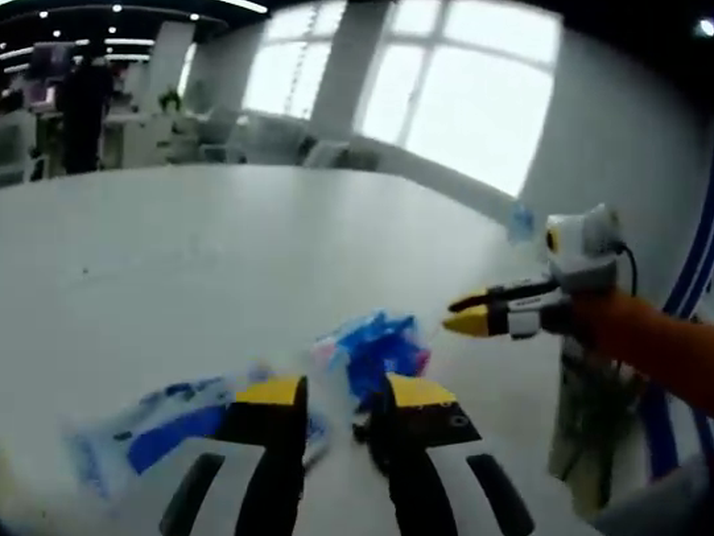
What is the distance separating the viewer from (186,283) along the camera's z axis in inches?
12.98

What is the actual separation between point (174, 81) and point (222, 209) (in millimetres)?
5395

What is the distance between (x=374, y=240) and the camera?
666 mm

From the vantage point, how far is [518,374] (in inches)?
14.49

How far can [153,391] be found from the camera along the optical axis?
0.613 ft

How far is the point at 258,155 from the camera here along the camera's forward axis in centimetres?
222.9

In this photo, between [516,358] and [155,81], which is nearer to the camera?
[516,358]

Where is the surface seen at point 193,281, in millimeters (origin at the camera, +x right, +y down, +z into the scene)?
(-224, 21, 338)

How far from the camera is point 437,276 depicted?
23.38 inches

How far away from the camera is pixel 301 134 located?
2306 millimetres

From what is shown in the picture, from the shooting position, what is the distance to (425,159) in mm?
2284

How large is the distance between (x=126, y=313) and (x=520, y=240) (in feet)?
4.905

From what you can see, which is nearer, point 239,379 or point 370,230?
point 239,379

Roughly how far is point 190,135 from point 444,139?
8.476 ft

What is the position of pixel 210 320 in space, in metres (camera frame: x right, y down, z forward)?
(-0.171, 0.063, 0.294)

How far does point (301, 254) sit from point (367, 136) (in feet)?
7.999

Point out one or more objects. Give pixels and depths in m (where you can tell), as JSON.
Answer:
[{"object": "blue packet", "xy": [378, 343], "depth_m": 0.309}, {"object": "clear pouch", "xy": [173, 431]}, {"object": "white tabletop", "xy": [173, 252], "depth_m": 0.375}]

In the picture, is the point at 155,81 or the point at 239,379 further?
the point at 155,81
